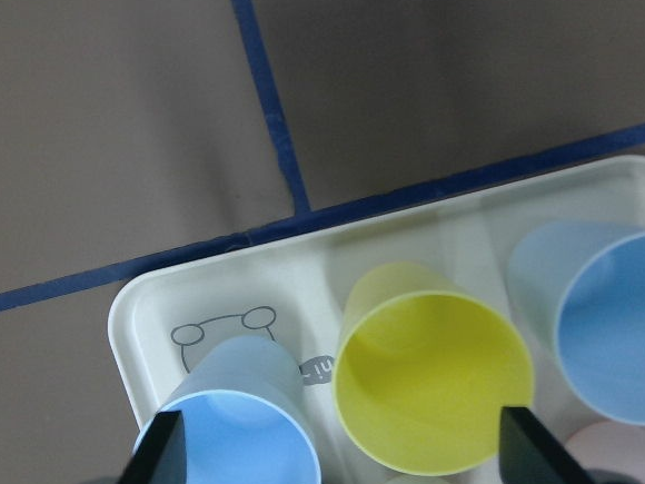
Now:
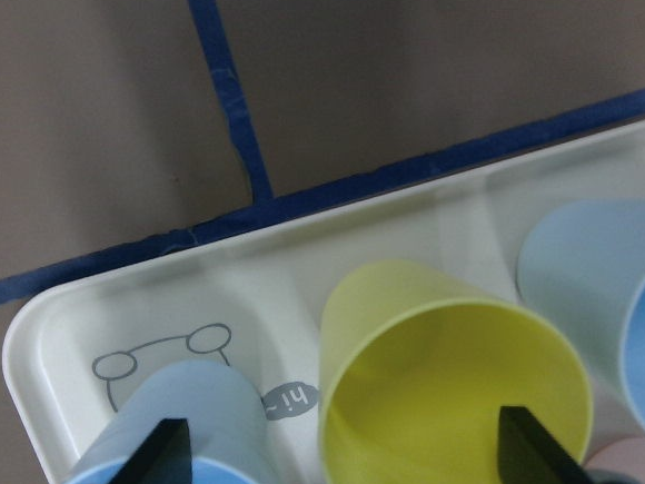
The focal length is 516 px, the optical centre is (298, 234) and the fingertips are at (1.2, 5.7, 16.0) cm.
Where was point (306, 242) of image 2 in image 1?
[334, 246]
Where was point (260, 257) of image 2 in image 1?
[298, 257]
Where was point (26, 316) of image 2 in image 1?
[125, 294]
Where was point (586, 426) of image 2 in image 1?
[530, 397]
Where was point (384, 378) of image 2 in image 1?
[388, 352]
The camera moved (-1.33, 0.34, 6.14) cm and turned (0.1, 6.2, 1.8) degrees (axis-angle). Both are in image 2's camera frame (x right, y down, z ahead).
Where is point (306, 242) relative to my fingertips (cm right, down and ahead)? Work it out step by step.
Same point in image 1: (334, 246)
Lens distortion: small
Without the rotation = (334, 246) rotated by (-0.1, -6.2, -1.8) degrees = (278, 247)
Shift in x = 278 - 306 = -28 px
Pixels from centre = 278 - 298 = -20 px
Depth = (focal length * move right - pixels from centre * move ahead) / shift = (516 * (-1.33) - (-20) * 6.14) / (-28) = (-686.28 - (-122.8)) / (-28) = -563.48 / (-28) = 20.1 cm
Right of the camera = (x - centre x) * depth / focal length = (306 - 298) * 20.1 / 516 = 0.3 cm
Down from the camera = (y - centre y) * depth / focal length = (242 - 234) * 20.1 / 516 = 0.3 cm
Offset = (right, down, depth) - fingertips = (0.3, 0.3, 20.1) - (1.2, 5.7, 16.0) = (-0.9, -5.4, 4.1) cm
Between the fingers? no
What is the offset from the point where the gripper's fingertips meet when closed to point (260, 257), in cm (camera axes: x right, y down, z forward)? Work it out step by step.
Same point in image 1: (298, 257)
Lens distortion: small
Without the rotation = (298, 257) rotated by (-0.1, -6.2, -1.8) degrees = (243, 259)
Shift in x = 243 - 260 = -17 px
Pixels from centre = 243 - 298 = -55 px
Depth = (focal length * move right - pixels from centre * move ahead) / shift = (516 * (-1.33) - (-55) * 6.14) / (-17) = (-686.28 - (-337.7)) / (-17) = -348.58 / (-17) = 20.5 cm
Right of the camera = (x - centre x) * depth / focal length = (260 - 298) * 20.5 / 516 = -1.5 cm
Down from the camera = (y - centre y) * depth / focal length = (257 - 234) * 20.5 / 516 = 0.9 cm
Offset = (right, down, depth) - fingertips = (-1.5, 0.9, 20.5) - (1.2, 5.7, 16.0) = (-2.7, -4.8, 4.5) cm
Between the fingers? no
